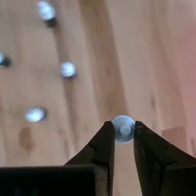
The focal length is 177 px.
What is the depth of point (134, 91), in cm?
26.5
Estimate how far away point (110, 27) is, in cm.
26.6
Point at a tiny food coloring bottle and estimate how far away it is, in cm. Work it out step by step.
Position in the image: (122, 129)
Edge pixels: (123, 115), (123, 143)
Span in the image = 143 - 115 = 28 px
Actual span ≈ 1.6 cm
Distance from the camera = focal length × actual span / span in the image = 177 × 1.6 / 28 = 10.1 cm
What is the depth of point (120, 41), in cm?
26.6
